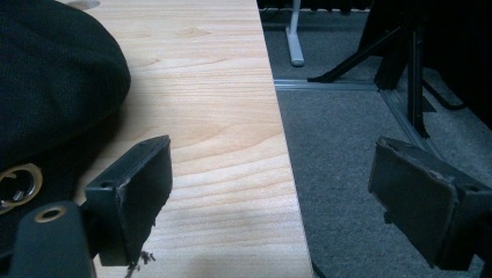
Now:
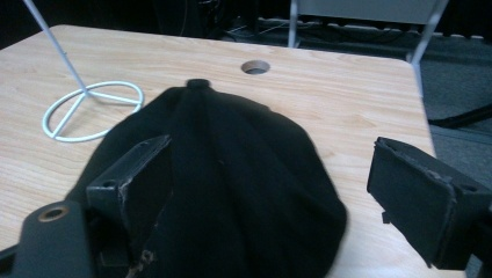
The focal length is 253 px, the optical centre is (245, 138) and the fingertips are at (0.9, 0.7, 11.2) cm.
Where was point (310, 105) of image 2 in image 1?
[140, 27]
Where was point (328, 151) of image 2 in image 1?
[154, 59]
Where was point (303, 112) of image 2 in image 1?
[130, 34]
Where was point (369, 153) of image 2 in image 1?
[199, 54]
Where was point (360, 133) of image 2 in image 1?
[193, 41]
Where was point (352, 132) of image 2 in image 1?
[184, 41]
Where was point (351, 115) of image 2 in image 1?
[185, 29]
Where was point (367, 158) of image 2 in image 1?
[196, 57]
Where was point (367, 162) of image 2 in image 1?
[195, 61]
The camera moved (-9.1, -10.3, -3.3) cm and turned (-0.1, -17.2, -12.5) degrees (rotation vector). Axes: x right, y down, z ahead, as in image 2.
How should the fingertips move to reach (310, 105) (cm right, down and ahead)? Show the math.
Match in image 1: (140, 27)
Lens distortion: small
With the camera's turn undone = (140, 27) rotated by (0.1, 17.2, 12.5) degrees = (245, 22)
Parallax in y = 22 - 105 = -83 px
Pixels from centre = 22 - 138 = -116 px
Depth = (focal length * move down - pixels from centre * move ahead) / parallax = (253 * (-10.3) - (-116) * (-3.3)) / (-83) = (-2605.9 - 382.8) / (-83) = -2988.7 / (-83) = 36.0 cm
Right of the camera = (x - centre x) * depth / focal length = (310 - 245) * 36.0 / 253 = 9.2 cm
Down from the camera = (y - centre y) * depth / focal length = (105 - 138) * 36.0 / 253 = -4.7 cm
Offset = (right, down, depth) - fingertips = (9.2, -4.7, 36.0) - (0.9, 0.7, 11.2) = (8.3, -5.4, 24.8) cm
Between the fingers? no
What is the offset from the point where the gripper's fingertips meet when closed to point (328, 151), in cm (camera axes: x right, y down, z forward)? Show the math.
Match in image 1: (154, 59)
Lens distortion: small
With the camera's turn undone = (154, 59) rotated by (0.1, 17.2, 12.5) degrees = (251, 53)
Parallax in y = 53 - 151 = -98 px
Pixels from centre = 53 - 138 = -85 px
Depth = (focal length * move down - pixels from centre * move ahead) / parallax = (253 * (-10.3) - (-85) * (-3.3)) / (-98) = (-2605.9 - 280.5) / (-98) = -2886.4 / (-98) = 29.5 cm
Right of the camera = (x - centre x) * depth / focal length = (328 - 245) * 29.5 / 253 = 9.7 cm
Down from the camera = (y - centre y) * depth / focal length = (151 - 138) * 29.5 / 253 = 1.5 cm
Offset = (right, down, depth) - fingertips = (9.7, 1.5, 29.5) - (0.9, 0.7, 11.2) = (8.8, 0.8, 18.3) cm
Between the fingers? no
